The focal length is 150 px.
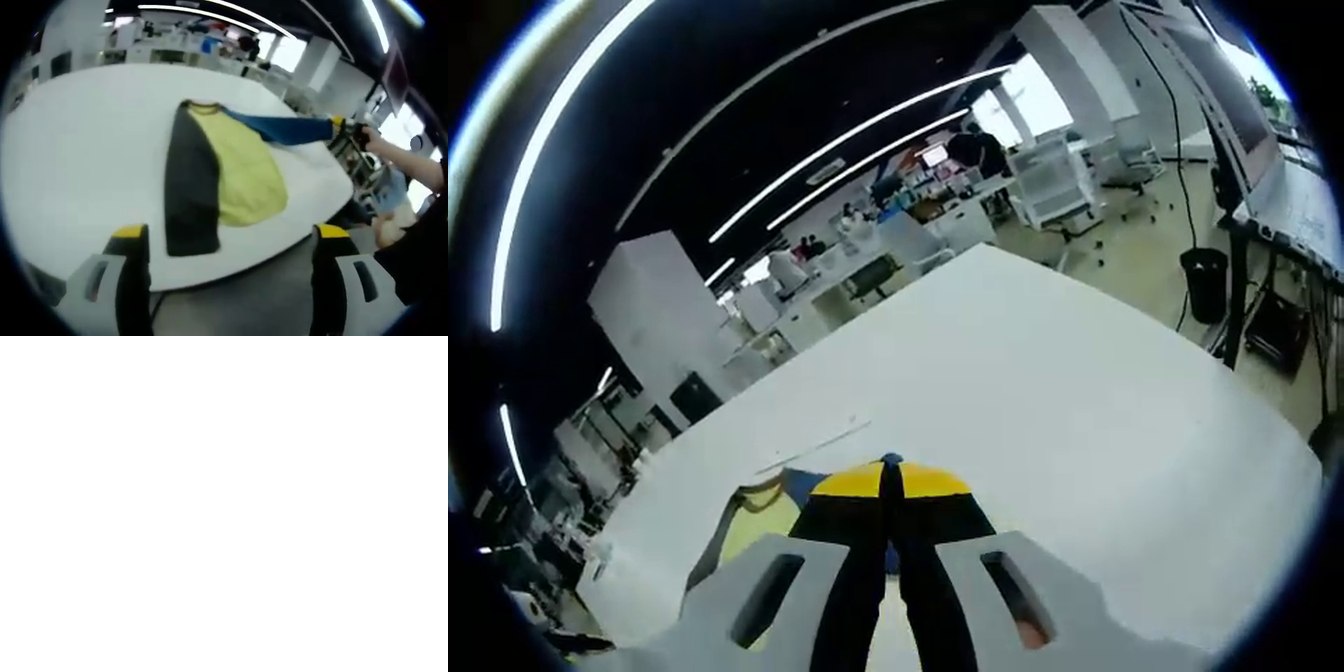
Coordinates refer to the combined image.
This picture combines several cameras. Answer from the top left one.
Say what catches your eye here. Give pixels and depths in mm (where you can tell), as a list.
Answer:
- white table [77,153]
- garment [224,174]: 315 mm

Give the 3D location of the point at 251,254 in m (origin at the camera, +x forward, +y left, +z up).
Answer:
(0.231, -0.039, -0.162)

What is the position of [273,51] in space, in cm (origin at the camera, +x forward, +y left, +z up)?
(429.3, -166.2, 424.2)

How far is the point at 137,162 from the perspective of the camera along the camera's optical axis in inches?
10.79

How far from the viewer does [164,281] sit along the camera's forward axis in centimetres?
15.3

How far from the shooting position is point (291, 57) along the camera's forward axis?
3875mm

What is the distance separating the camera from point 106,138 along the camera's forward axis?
276 mm

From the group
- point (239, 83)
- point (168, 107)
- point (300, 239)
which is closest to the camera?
point (300, 239)

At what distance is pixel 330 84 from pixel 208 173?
5.386 metres

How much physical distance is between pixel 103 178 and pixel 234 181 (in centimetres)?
28.2

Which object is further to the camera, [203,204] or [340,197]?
[340,197]

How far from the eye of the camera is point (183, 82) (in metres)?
0.647

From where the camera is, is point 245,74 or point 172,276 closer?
point 172,276

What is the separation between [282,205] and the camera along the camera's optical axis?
32.8 cm

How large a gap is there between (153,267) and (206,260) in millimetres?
86

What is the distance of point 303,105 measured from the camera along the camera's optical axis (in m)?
2.976

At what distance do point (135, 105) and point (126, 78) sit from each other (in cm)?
33.0

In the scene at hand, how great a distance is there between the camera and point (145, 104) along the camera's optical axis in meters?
0.420
